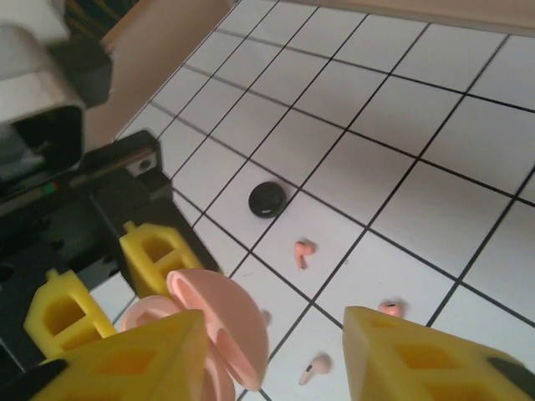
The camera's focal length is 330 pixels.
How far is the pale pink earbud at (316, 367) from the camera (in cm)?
32.0
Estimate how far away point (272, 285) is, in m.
0.37
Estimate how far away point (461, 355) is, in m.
0.07
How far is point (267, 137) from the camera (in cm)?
48.0
